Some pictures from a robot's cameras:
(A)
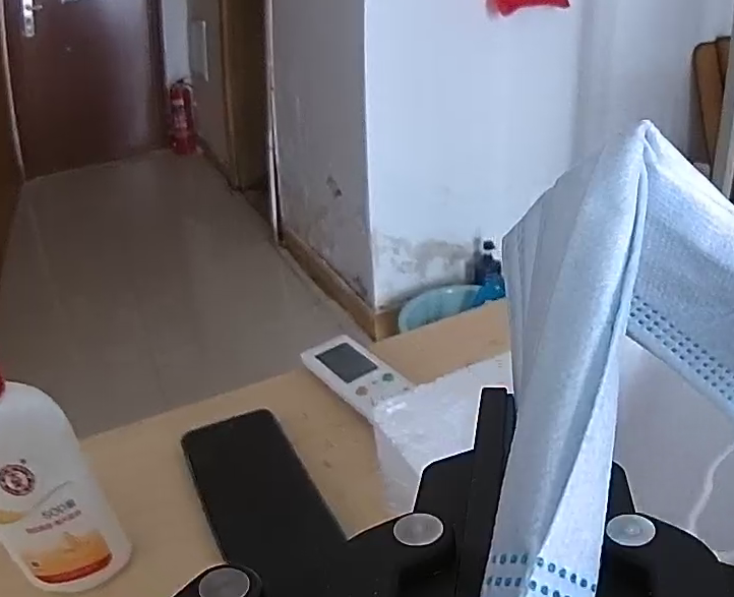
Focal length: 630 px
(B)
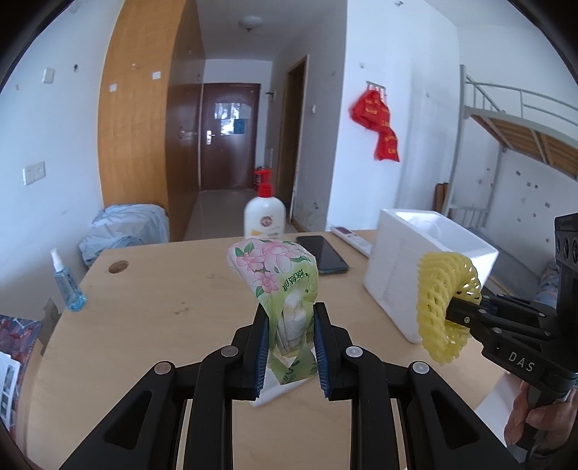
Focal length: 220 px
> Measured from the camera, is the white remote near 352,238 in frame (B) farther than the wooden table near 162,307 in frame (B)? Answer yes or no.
yes
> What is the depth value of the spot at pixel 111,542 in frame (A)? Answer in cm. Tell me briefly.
Approximately 35.0 cm.
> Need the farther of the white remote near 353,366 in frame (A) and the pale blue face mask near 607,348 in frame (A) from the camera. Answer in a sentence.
The white remote is the farther one.
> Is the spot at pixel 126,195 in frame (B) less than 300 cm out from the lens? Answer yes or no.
yes
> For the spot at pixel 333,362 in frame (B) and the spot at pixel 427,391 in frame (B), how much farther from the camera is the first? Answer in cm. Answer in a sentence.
It's 2.3 cm farther away.
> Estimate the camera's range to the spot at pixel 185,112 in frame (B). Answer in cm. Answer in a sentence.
The depth is 182.2 cm.
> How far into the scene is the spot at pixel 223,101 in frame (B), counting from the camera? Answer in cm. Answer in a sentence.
I'd estimate 311.7 cm.
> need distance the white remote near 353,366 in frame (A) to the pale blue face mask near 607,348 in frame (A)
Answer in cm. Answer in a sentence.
It's about 43.9 cm.
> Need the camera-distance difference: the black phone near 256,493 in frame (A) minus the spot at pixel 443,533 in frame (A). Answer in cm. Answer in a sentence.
The black phone near 256,493 in frame (A) sits 32.9 cm further back.
